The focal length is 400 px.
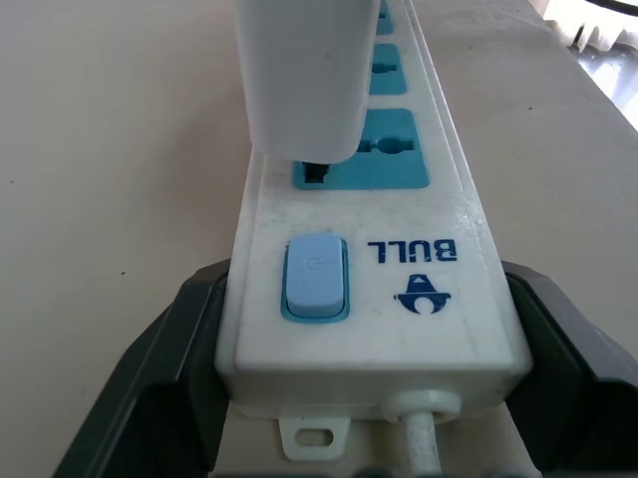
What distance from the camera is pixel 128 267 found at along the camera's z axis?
0.115 m

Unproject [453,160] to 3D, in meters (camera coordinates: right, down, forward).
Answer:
(0.034, -0.020, 0.100)

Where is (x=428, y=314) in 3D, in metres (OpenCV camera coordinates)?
(0.020, 0.014, 0.073)

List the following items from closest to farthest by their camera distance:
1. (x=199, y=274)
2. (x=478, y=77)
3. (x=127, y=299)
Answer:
(x=199, y=274) → (x=127, y=299) → (x=478, y=77)

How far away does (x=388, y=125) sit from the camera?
106mm

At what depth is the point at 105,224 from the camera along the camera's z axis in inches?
4.90

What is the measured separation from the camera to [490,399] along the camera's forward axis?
0.247ft

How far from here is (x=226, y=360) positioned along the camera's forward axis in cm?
6.9

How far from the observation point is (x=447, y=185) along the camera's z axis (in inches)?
3.66

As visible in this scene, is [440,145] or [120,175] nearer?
[440,145]

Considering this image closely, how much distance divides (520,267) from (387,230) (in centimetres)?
3.1

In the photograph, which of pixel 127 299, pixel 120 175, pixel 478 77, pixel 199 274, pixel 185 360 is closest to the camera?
pixel 185 360

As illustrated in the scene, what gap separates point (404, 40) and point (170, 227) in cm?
10.5

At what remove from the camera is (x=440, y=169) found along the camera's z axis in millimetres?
97

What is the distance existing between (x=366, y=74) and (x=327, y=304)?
0.136 feet

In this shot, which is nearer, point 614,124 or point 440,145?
point 440,145

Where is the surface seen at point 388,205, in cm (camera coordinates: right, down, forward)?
(1.5, -0.8, 8.9)

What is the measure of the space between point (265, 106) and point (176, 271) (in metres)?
0.062

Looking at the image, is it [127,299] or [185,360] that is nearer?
[185,360]

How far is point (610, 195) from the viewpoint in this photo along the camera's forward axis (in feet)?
0.435

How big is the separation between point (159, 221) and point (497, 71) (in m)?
0.166

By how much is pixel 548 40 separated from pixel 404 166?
17.1cm

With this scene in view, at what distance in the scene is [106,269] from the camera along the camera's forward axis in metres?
0.114
